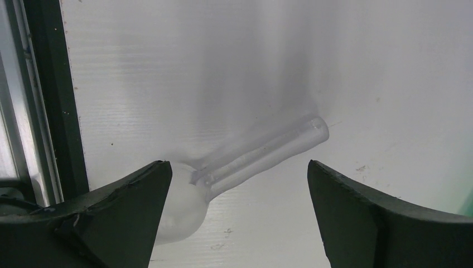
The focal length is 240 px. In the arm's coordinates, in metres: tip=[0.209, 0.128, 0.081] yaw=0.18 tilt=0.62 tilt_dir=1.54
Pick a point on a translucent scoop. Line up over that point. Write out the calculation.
Translucent scoop: at (281, 137)
Spot straight below the gripper: (226, 136)
Error right in the image ≈ 0.050 m
Error up in the image ≈ -0.002 m
Image right, in the arm's axes = (cos(yaw), sin(yaw)) = (cos(0.18), sin(0.18)) = (0.984, 0.179)
Image up, in the arm's axes = (-sin(yaw), cos(yaw)) = (-0.179, 0.984)
Move = error right * image right + error up * image up = 0.050 * (0.984, 0.179) + (-0.002) * (-0.179, 0.984) = (0.050, 0.007) m
Target = tip + move = (0.209, 0.128) + (0.050, 0.007) = (0.259, 0.135) m
Distance to move = sqrt(0.050^2 + 0.007^2) = 0.050 m
Lined up before moving (within 0.02 m)? 0.050 >= 0.02, so no
